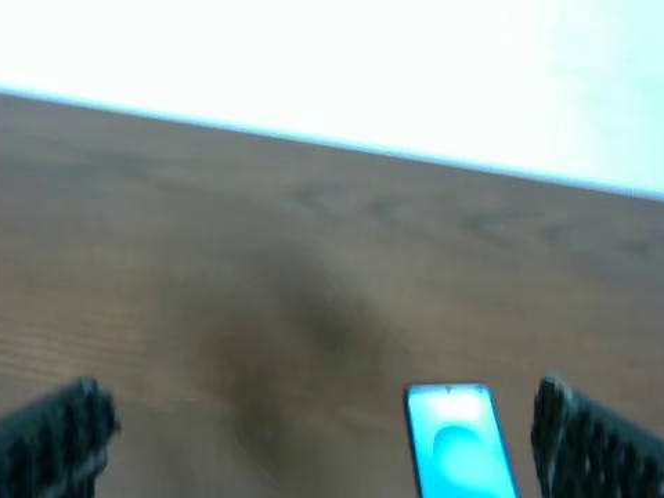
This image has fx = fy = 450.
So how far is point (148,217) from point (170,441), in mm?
approx. 225 millimetres
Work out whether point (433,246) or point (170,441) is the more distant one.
point (433,246)
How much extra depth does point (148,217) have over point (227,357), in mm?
approx. 78 millimetres
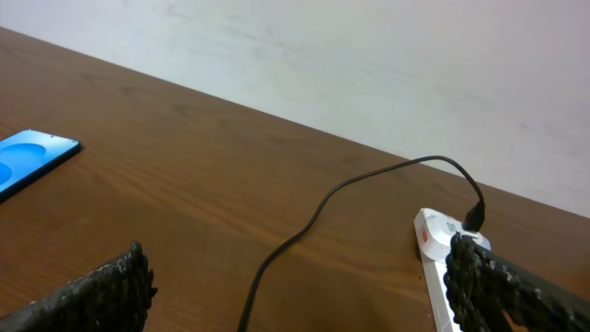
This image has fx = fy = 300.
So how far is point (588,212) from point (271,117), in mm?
approx. 650 millimetres
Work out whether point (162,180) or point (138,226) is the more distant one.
point (162,180)
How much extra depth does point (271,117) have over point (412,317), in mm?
approx. 328 millimetres
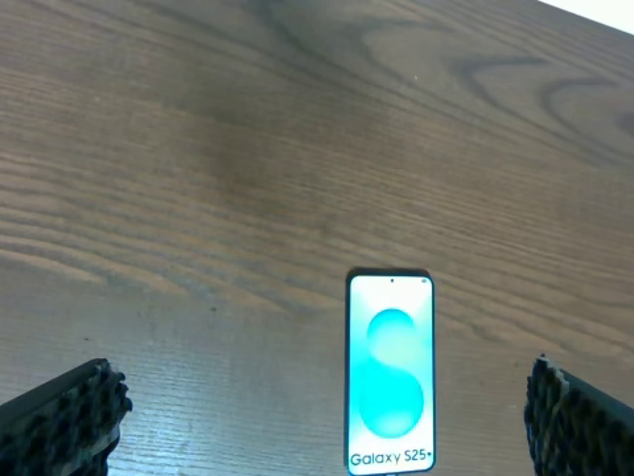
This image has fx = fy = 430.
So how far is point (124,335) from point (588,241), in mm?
approx. 424 millimetres
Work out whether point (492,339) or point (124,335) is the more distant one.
point (492,339)
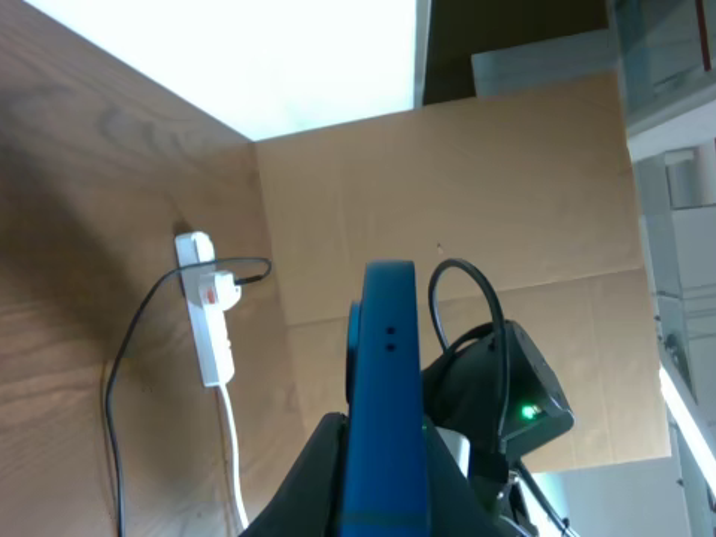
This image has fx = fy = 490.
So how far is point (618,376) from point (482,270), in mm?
approx. 363 millimetres
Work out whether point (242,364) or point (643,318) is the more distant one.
point (643,318)
